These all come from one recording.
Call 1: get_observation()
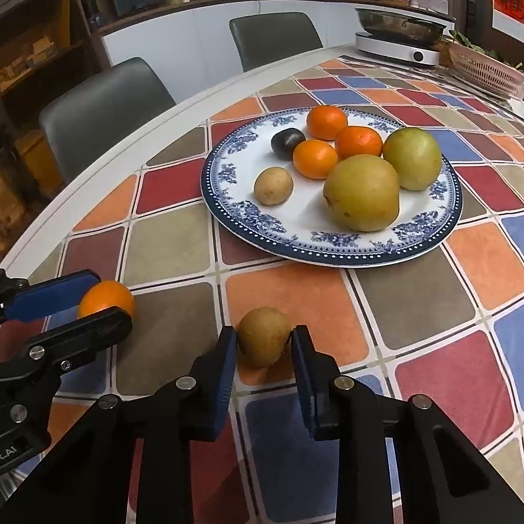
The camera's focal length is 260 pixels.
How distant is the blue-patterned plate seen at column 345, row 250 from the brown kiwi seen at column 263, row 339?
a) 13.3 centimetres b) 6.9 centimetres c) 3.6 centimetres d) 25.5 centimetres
b
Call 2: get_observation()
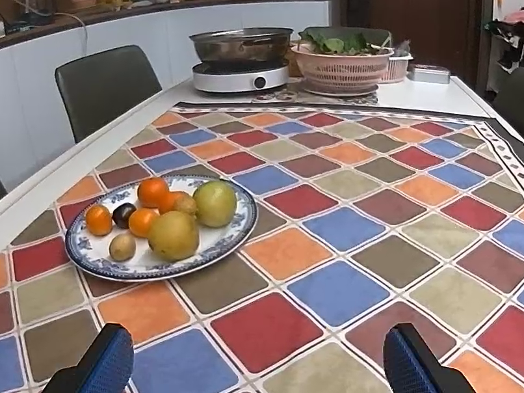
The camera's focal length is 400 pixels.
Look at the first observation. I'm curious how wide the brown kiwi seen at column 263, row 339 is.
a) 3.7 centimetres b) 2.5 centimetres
b
